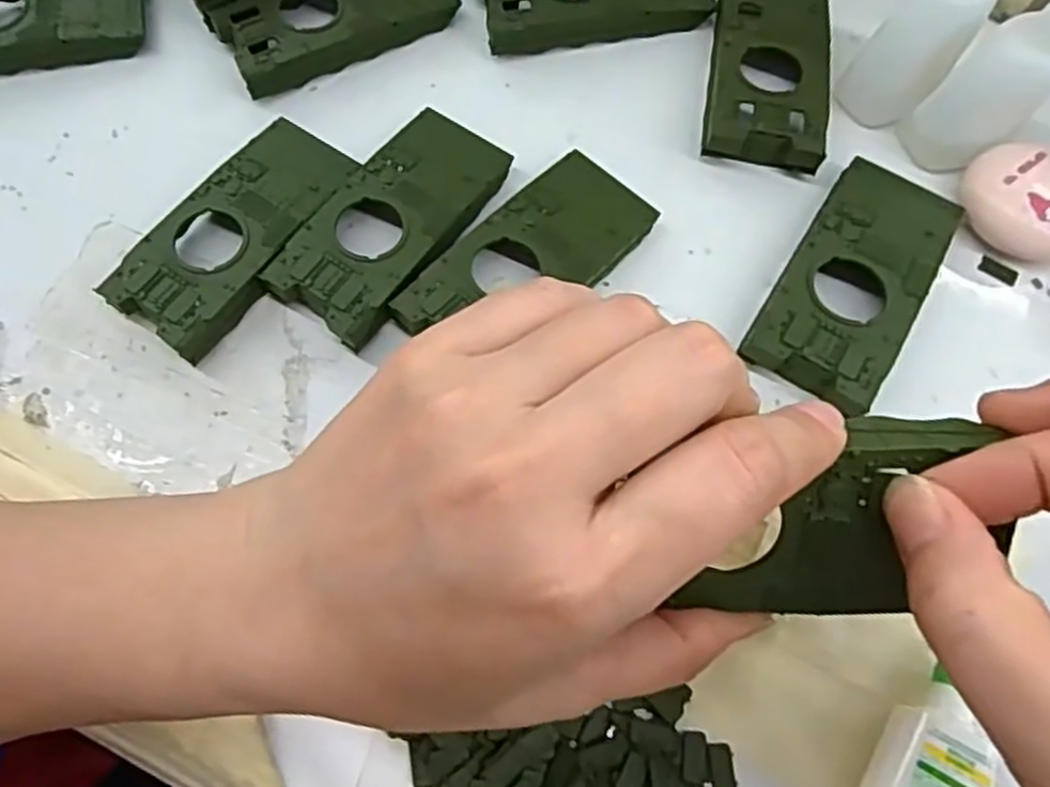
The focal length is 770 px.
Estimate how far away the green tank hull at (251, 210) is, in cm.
30.4
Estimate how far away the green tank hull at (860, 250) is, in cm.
29.0
